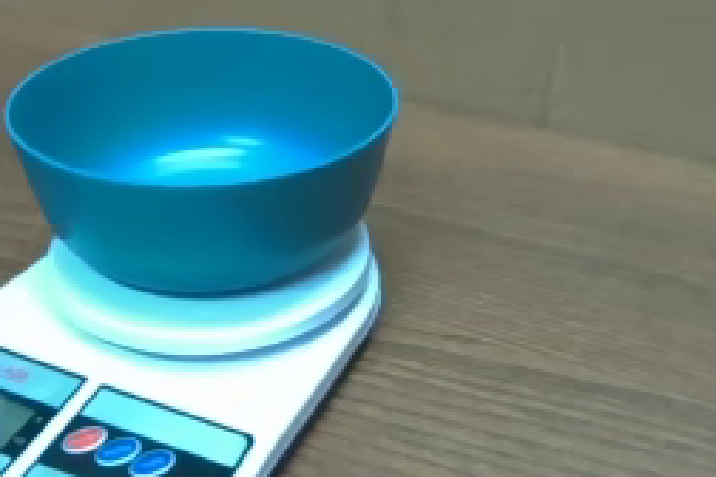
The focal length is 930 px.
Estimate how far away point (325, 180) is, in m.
0.351
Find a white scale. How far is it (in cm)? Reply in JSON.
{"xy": [112, 401], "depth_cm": 34.2}
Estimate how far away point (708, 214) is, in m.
0.543
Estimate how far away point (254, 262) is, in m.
0.359
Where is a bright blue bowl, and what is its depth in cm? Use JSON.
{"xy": [200, 134], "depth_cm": 47.7}
